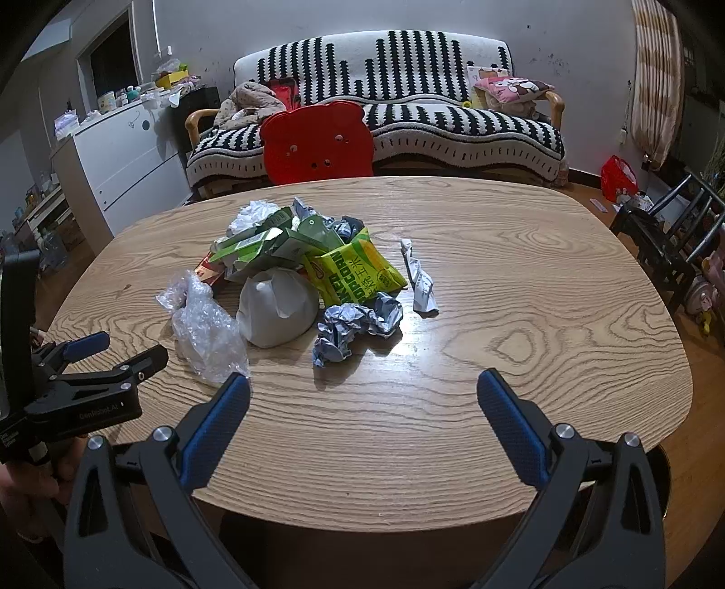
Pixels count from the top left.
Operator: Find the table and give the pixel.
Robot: x=408, y=335
